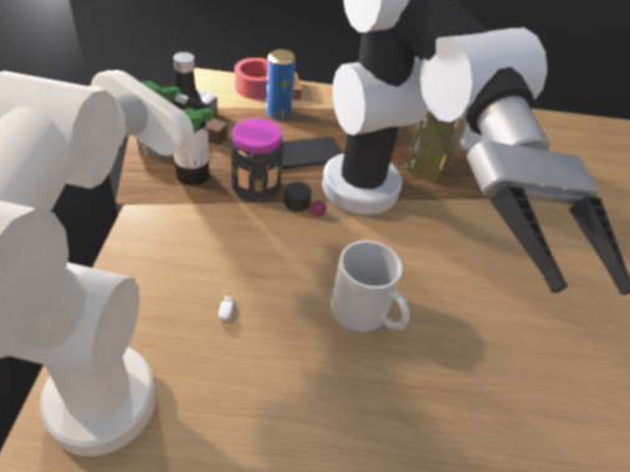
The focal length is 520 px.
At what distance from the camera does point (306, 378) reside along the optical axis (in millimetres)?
681

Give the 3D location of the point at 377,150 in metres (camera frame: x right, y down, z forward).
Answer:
(0.100, -0.137, 0.836)

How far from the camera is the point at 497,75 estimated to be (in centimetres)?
62.6

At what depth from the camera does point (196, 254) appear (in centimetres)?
80.4

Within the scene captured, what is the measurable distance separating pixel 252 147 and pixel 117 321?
0.404 metres

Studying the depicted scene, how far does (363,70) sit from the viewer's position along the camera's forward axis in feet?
2.463

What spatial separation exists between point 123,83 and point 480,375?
0.589 meters

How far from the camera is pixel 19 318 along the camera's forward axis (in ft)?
1.069

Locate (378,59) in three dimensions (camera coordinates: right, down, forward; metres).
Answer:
(0.089, -0.250, 0.730)

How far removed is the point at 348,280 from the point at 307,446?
0.674ft

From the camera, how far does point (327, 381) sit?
681 millimetres

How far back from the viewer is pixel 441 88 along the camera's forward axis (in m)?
0.672

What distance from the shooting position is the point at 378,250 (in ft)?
2.390

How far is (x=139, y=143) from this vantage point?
0.935m

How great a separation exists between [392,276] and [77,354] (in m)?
0.426

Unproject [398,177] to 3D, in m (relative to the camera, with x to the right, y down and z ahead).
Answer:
(0.148, -0.105, 0.928)

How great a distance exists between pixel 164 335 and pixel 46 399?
16.1 centimetres
